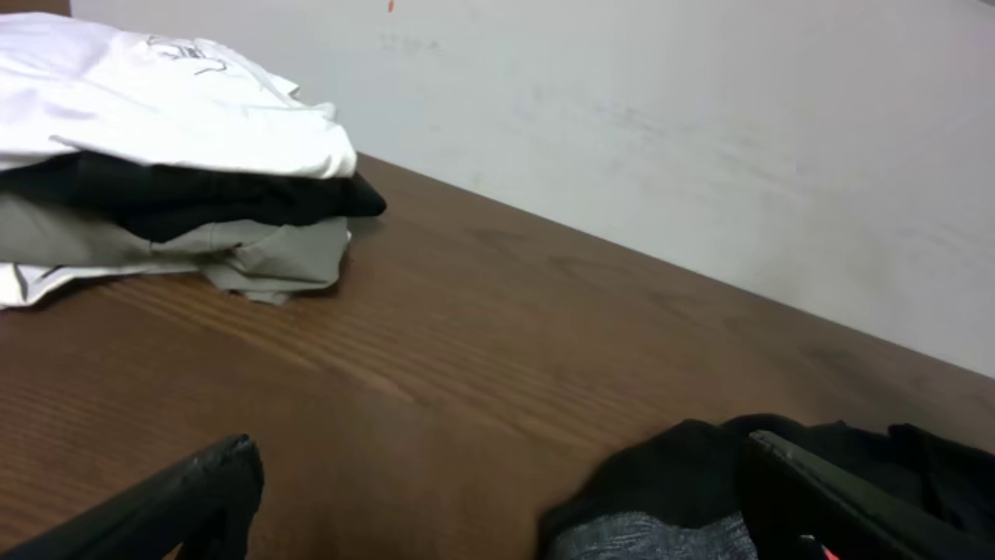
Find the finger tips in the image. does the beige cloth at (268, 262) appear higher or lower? higher
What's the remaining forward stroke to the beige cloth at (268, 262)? around 8.8 inches
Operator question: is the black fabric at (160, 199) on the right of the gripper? no
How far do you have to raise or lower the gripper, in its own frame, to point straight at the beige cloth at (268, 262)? down 2.3 inches
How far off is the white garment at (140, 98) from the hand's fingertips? around 12.6 inches
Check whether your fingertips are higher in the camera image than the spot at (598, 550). yes
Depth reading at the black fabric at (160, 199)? around 11.1 inches
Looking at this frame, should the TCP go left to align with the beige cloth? yes
